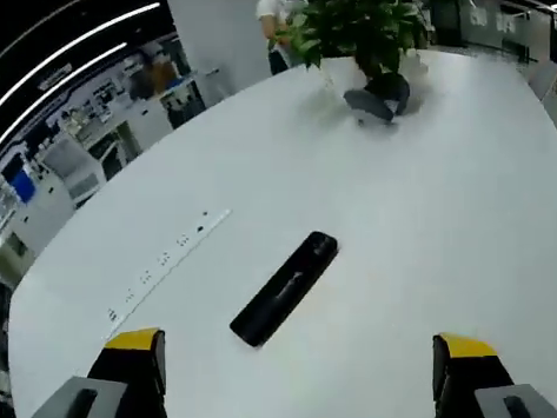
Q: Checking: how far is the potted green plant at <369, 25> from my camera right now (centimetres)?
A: About 40.8 centimetres
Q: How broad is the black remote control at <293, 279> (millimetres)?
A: About 40 millimetres
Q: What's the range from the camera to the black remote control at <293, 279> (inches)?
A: About 10.1 inches
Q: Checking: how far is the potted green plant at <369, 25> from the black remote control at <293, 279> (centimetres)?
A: About 51.4 centimetres
